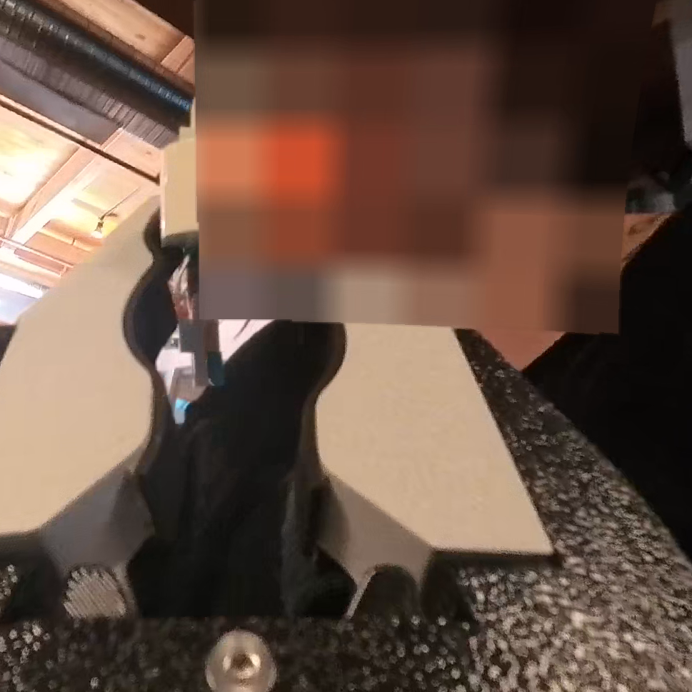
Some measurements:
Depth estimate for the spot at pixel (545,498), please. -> 7.7 cm
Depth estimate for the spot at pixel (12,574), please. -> 5.8 cm
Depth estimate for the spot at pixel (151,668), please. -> 5.1 cm
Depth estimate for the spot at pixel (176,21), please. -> 235.5 cm
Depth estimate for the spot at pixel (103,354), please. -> 8.3 cm
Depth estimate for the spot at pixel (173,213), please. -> 10.0 cm
